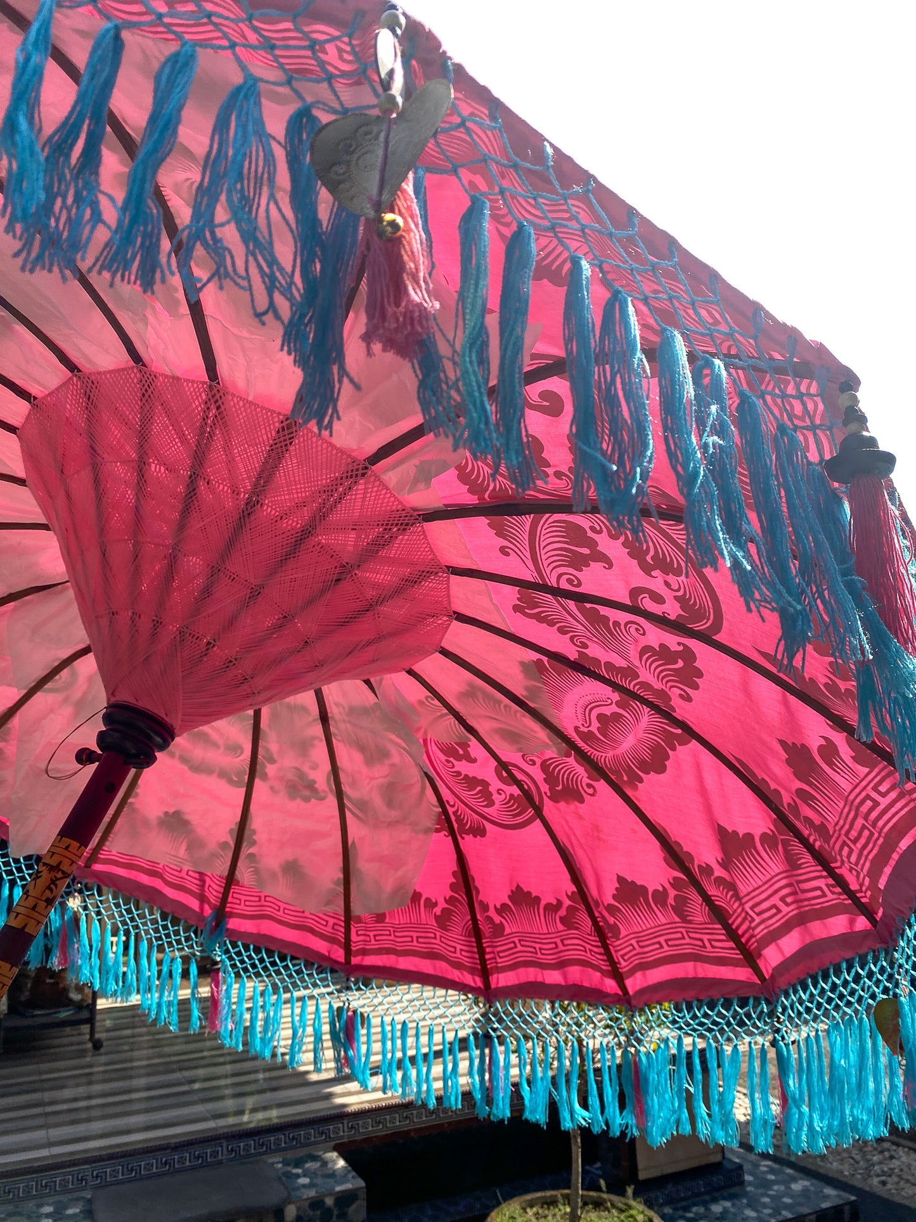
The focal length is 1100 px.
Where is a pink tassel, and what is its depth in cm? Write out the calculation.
Position in the image: (399, 281)
Endpoints: (396, 354), (411, 174)
Size in pixels = sqrt((411 - 396)^2 + (354 - 174)^2) = 181 px
Physical size: about 10.5 cm
Distance = focal length * physical size / size in pixels = 1100 * 10.5 / 181 = 63.8 cm
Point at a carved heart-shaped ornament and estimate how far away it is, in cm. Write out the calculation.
Position in the image: (366, 144)
Endpoints: (326, 187), (451, 92)
Size in pixels = sqrt((451 - 326)^2 + (187 - 92)^2) = 157 px
Physical size: about 8.8 cm
Distance = focal length * physical size / size in pixels = 1100 * 8.8 / 157 = 61.7 cm
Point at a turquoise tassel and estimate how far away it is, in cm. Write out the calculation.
Position in the image: (772, 529)
Endpoints: (743, 390), (801, 661)
Size in pixels = sqrt((801 - 743)^2 + (661 - 390)^2) = 277 px
Physical size: about 18.9 cm
Distance = focal length * physical size / size in pixels = 1100 * 18.9 / 277 = 75.1 cm
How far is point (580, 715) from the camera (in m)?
1.11
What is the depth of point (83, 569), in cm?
91.6
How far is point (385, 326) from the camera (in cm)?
64.2
